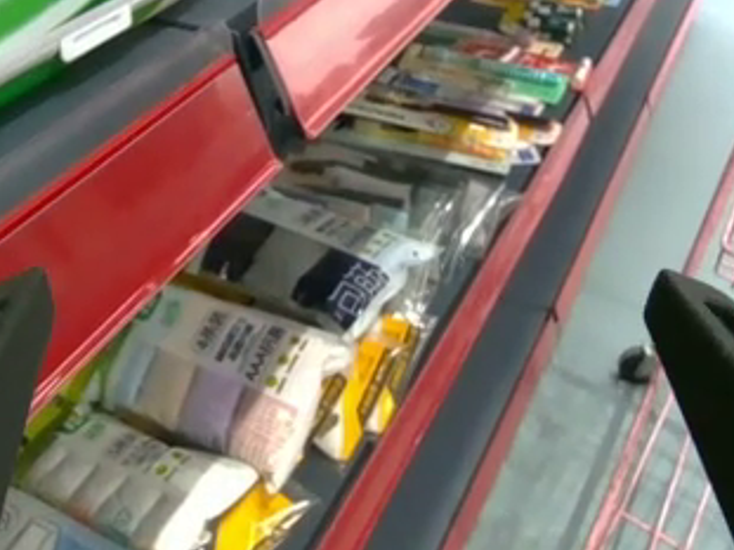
Give the depth of the surface at [716, 390] relative to the camera.
11.1 centimeters

From where the camera sits, does the surface at [709, 329] lie nearer than the surface at [577, 286]?
Yes

Is the gap between the camera and the surface at [669, 518] smaller than 190 centimeters?
Yes

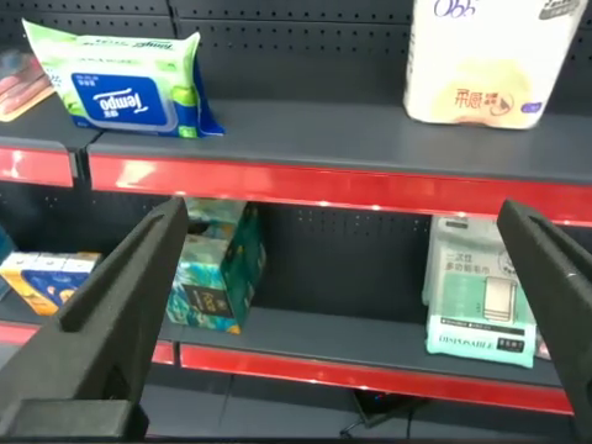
Give the depth of the surface at [358, 149] relative to the camera.
42.0 centimeters

From where the camera sits, does the surface at [476, 318] lie nearer than the surface at [502, 32]?
No

Is the gap between the camera and the surface at [133, 174] smaller than 60 centimeters?
Yes

